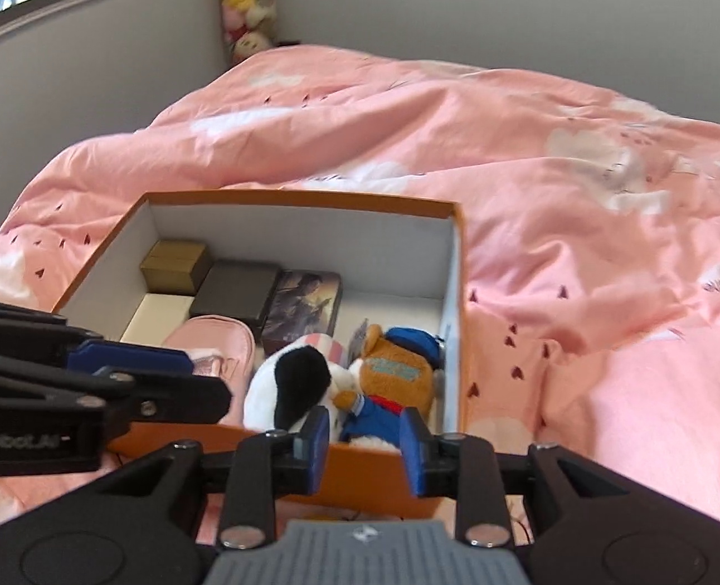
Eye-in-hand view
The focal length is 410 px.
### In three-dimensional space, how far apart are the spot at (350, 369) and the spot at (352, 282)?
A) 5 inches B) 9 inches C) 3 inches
A

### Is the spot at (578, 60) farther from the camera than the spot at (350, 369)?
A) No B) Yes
B

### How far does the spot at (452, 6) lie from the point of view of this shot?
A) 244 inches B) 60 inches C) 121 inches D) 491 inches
B

